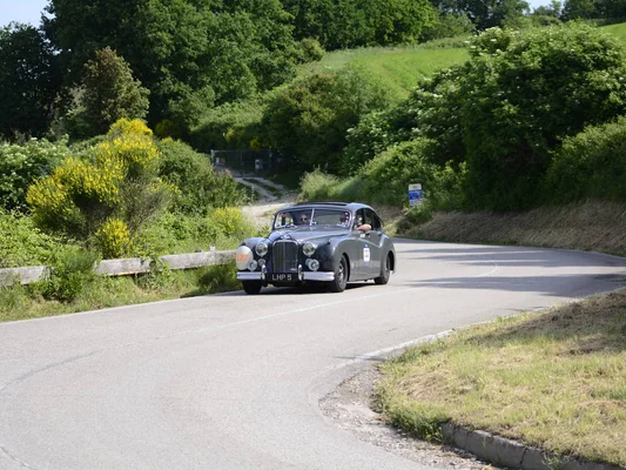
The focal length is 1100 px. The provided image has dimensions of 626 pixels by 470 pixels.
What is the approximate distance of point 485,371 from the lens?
966 centimetres

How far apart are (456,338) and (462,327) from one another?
2222 millimetres

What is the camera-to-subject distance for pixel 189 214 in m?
32.3

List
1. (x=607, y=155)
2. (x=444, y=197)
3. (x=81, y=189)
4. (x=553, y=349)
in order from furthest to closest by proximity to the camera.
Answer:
1. (x=444, y=197)
2. (x=607, y=155)
3. (x=81, y=189)
4. (x=553, y=349)

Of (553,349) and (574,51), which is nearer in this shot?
(553,349)

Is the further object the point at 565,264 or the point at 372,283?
the point at 565,264

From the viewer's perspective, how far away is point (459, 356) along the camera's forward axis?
10.6 m

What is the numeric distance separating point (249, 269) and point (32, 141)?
20246 millimetres

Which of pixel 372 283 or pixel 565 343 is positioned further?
pixel 372 283

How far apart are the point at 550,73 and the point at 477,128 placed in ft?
12.1

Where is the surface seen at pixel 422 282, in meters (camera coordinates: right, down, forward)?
(2.24, 0.98, 22.54)

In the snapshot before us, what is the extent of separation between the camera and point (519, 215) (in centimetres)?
4425

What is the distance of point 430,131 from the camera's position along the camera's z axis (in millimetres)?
50817

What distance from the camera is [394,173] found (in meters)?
60.2

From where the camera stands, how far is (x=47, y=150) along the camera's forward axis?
3648 cm

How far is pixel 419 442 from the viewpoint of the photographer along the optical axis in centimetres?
837

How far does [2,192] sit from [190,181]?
624 cm

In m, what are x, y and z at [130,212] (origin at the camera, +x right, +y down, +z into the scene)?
(-3.66, -0.46, 22.15)

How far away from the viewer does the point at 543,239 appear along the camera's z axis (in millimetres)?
40064

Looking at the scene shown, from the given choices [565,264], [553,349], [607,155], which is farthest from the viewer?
[607,155]

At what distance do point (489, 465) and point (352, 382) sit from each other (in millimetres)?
3404

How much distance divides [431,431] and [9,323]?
9120 mm

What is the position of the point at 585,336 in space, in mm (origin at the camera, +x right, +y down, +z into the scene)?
(2718, 1014, 10931)
